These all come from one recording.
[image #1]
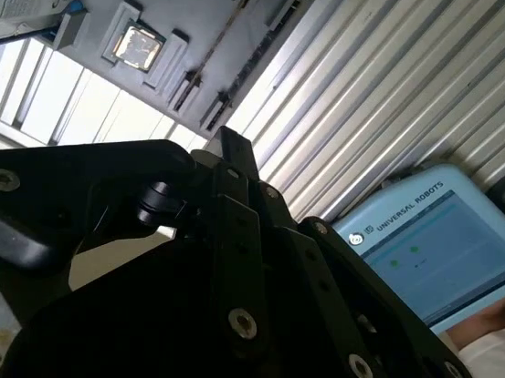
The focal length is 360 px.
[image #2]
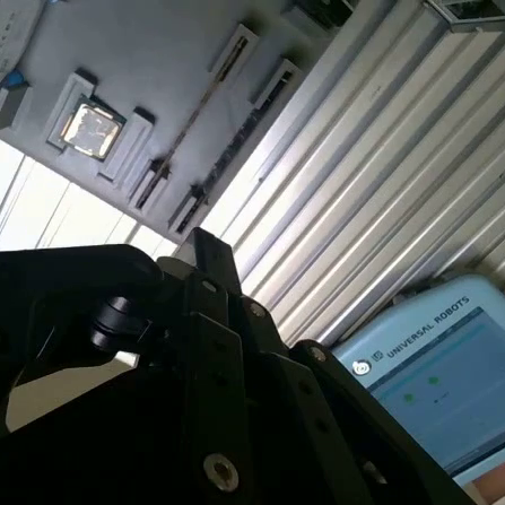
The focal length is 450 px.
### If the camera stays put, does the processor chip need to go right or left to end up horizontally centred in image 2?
right

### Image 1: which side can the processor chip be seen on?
left

